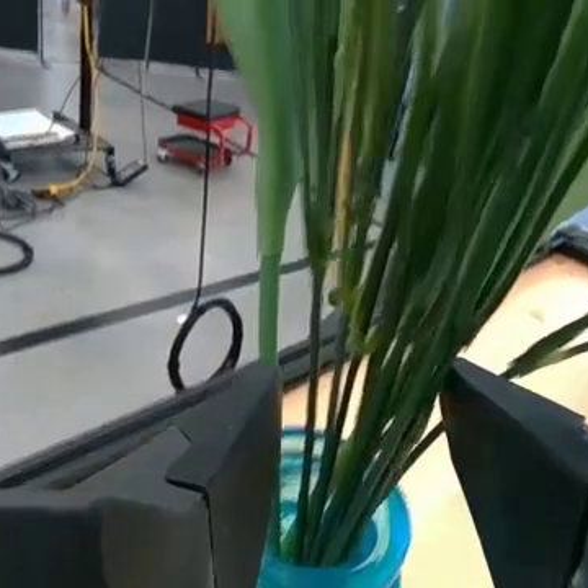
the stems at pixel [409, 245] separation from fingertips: 34 millimeters
